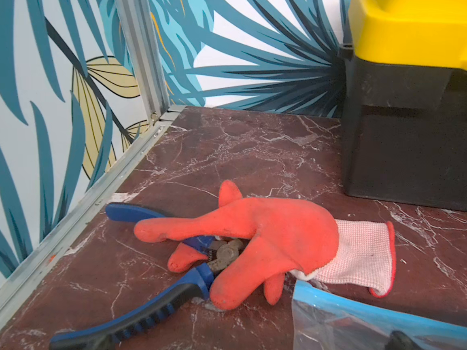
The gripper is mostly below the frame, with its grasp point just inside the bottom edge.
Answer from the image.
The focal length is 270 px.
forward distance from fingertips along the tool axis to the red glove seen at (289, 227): 11.7 cm
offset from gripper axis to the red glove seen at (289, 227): 3.2 cm to the right / 3.5 cm down
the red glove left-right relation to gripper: right
